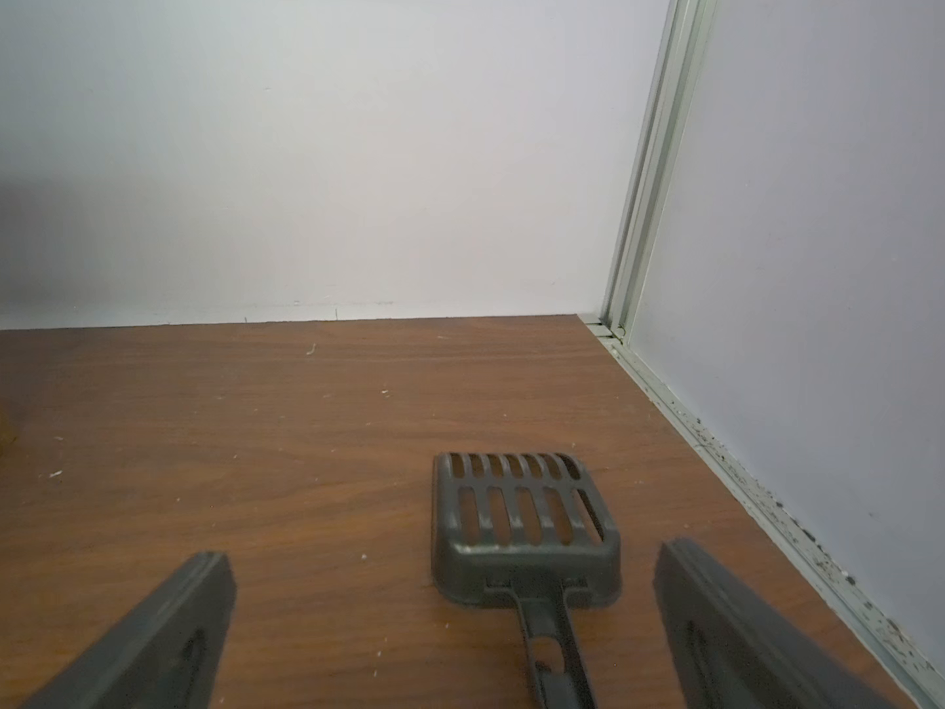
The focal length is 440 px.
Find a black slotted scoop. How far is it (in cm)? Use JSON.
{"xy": [524, 538], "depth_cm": 21.5}
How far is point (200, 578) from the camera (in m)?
0.084
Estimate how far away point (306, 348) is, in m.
0.445
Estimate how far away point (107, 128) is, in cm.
39.3
